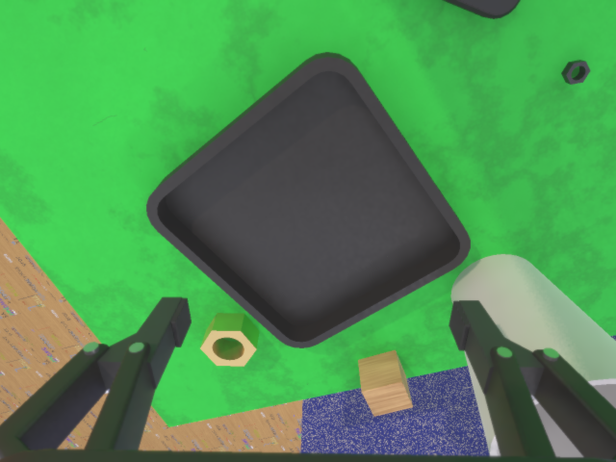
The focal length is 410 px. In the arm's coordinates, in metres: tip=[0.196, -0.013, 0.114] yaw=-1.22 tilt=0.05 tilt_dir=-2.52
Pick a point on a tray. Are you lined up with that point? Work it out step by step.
Tray: pixel (311, 207)
Going straight down, the gripper lands at: (318, 217)
Offset right in the picture ≈ -0.004 m
Offset up in the picture ≈ 0.007 m
Picture right, in the arm's axes = (cos(yaw), sin(yaw)) = (cos(-1.22), sin(-1.22)) = (0.344, -0.939)
Picture up, in the arm's axes = (-sin(yaw), cos(yaw)) = (0.939, 0.344)
Move = offset right * picture right + offset up * picture up = -0.004 * (0.344, -0.939) + 0.007 * (0.939, 0.344) = (0.005, 0.006) m
New position = tip + move = (0.196, -0.013) + (0.005, 0.006) = (0.201, -0.007) m
Length of the move = sqrt(0.005^2 + 0.006^2) = 0.008 m
Lined up (within 0.02 m)? 0.008 < 0.02, so yes
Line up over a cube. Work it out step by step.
Cube: pixel (384, 383)
Going straight down, the gripper lands at: (318, 217)
Offset right in the picture ≈ 0.044 m
Offset up in the picture ≈ -0.113 m
Picture right, in the arm's axes = (cos(yaw), sin(yaw)) = (cos(-1.22), sin(-1.22)) = (0.344, -0.939)
Picture up, in the arm's axes = (-sin(yaw), cos(yaw)) = (0.939, 0.344)
Move = offset right * picture right + offset up * picture up = 0.044 * (0.344, -0.939) + (-0.113) * (0.939, 0.344) = (-0.091, -0.080) m
New position = tip + move = (0.196, -0.013) + (-0.091, -0.080) = (0.105, -0.093) m
Length of the move = sqrt((-0.091)^2 + (-0.080)^2) = 0.121 m
Already lined up (within 0.02 m)? 0.121 >= 0.02, so no
